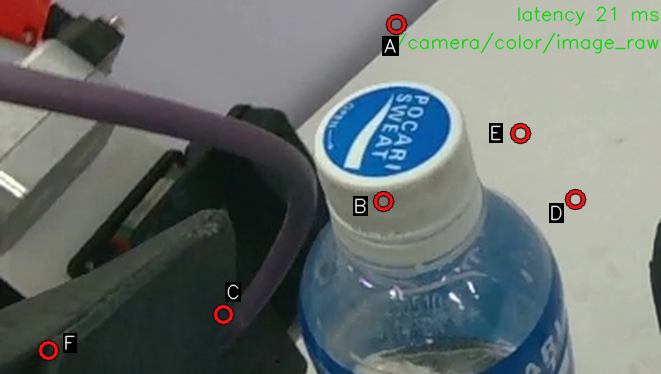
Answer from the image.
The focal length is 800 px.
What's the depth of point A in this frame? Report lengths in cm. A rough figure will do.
around 85 cm
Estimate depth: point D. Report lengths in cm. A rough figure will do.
around 63 cm
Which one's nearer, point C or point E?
point C
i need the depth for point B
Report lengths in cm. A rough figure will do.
around 15 cm
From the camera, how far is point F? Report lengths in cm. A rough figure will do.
around 9 cm
